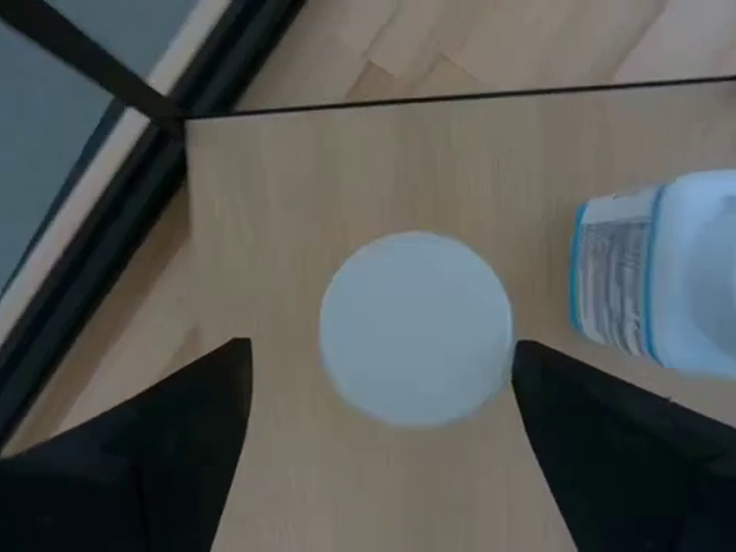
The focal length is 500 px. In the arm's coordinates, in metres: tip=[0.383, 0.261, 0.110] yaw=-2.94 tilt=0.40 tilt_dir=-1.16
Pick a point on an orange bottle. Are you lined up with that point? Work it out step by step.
Orange bottle: pixel (414, 325)
Going straight down, the gripper lands at: (394, 365)
Error right in the picture ≈ 0.005 m
Error up in the picture ≈ 0.009 m
Picture right, in the arm's axes = (cos(yaw), sin(yaw)) = (cos(-2.94), sin(-2.94)) = (-0.980, -0.200)
Picture up, in the arm's axes = (-sin(yaw), cos(yaw)) = (0.200, -0.980)
Move = error right × picture right + error up × picture up = 0.005 × (-0.980, -0.200) + 0.009 × (0.200, -0.980) = (-0.003, -0.010) m
Target = tip + move = (0.383, 0.261) + (-0.003, -0.010) = (0.380, 0.251) m
Distance to move = √((-0.003)² + (-0.010)²) = 0.010 m
Lined up (within 0.02 m)? 0.010 < 0.02, so yes
